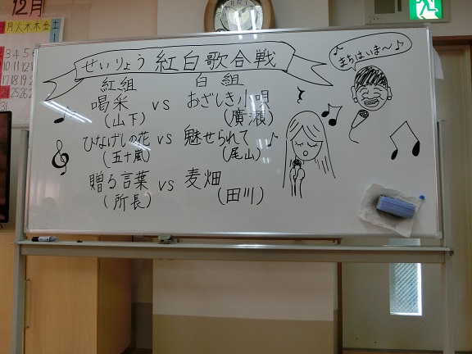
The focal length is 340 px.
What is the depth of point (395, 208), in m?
1.361
